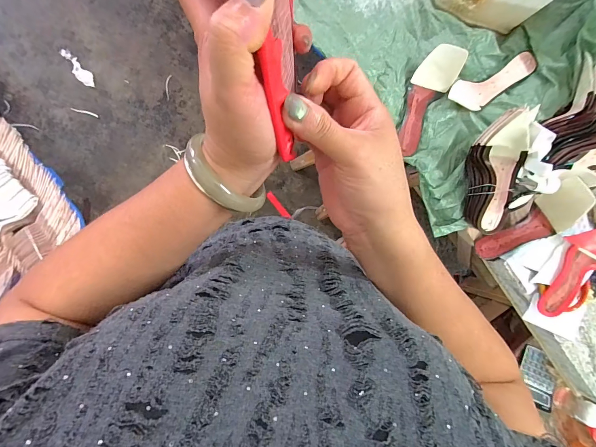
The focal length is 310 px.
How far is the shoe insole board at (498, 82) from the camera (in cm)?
68.8
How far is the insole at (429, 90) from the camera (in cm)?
67.5
